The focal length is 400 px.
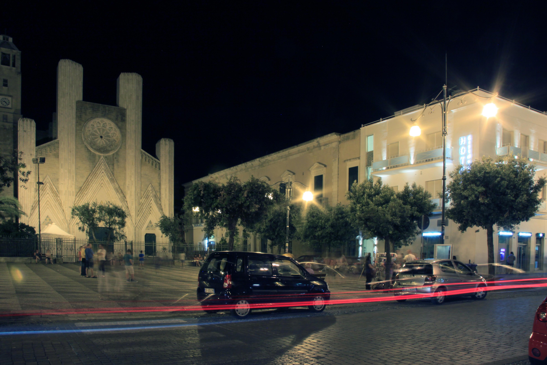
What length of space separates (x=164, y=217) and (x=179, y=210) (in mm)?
21847

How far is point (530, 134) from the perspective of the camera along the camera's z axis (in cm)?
2844

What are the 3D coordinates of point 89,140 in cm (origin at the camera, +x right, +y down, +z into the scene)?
(-2192, -505, 4728)

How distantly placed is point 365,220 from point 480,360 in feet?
57.9

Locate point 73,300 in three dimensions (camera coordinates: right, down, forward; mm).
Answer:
(-5857, 3464, 11633)

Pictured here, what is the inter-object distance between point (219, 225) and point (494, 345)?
2102 centimetres

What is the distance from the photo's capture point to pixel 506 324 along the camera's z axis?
8.87 m

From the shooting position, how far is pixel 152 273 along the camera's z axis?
24.5m

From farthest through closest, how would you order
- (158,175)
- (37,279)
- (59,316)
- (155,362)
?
(158,175)
(37,279)
(59,316)
(155,362)

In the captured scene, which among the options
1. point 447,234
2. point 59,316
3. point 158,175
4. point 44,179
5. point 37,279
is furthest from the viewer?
point 158,175

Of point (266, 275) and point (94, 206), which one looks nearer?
point (266, 275)

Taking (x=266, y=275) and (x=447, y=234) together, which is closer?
(x=266, y=275)

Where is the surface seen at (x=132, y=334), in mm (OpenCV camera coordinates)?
(-2681, 2894, 7574)

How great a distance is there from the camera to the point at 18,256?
101 feet

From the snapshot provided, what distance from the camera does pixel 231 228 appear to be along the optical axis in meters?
24.0

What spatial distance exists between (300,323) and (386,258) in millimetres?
11671

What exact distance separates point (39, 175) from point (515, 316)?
44.3m

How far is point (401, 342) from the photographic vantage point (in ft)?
23.1

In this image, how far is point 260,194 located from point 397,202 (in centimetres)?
824

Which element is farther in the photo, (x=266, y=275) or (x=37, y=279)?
(x=37, y=279)

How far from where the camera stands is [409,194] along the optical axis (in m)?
25.4

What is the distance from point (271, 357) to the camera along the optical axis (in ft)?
19.7

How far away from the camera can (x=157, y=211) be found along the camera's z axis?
50.3m
